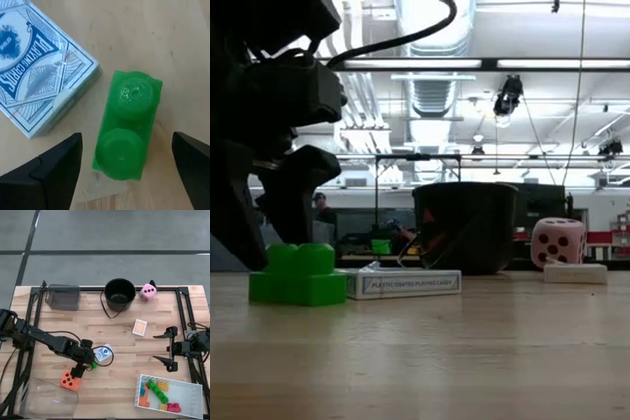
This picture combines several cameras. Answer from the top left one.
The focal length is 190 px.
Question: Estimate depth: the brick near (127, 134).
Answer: around 9.2 centimeters

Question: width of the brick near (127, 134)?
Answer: around 2.7 centimeters

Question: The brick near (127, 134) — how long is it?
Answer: around 5.5 centimeters

